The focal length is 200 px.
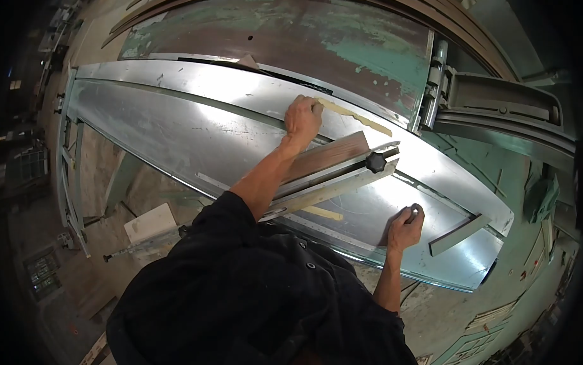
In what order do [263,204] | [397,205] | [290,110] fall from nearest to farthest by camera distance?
1. [263,204]
2. [290,110]
3. [397,205]

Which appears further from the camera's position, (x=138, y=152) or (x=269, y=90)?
(x=138, y=152)

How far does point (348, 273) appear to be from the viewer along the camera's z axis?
0.328 m

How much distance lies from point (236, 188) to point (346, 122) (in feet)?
1.055

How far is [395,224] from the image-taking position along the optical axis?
475mm

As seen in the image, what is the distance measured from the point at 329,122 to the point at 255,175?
0.798 ft

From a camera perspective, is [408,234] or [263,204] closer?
[263,204]

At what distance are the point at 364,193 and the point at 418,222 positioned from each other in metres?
0.173

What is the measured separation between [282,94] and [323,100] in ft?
0.360

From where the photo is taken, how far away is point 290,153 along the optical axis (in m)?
0.416

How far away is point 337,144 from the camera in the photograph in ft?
1.607

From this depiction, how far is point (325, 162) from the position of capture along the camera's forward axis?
0.492 meters

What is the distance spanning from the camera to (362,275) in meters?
1.454

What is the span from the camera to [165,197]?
1.650 metres

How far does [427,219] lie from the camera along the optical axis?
494mm

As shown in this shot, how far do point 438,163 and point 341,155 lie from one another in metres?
0.305

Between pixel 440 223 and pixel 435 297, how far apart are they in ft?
5.829

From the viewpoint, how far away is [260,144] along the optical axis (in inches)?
20.68

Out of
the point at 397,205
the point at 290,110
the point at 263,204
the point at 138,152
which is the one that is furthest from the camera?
the point at 138,152

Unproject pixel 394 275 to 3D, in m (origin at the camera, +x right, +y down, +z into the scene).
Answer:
(0.269, 0.241, 0.420)

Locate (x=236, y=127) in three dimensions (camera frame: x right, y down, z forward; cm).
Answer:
(-15.6, -15.7, 52.8)

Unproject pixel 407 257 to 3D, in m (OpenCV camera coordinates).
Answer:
(0.383, 0.243, 0.527)
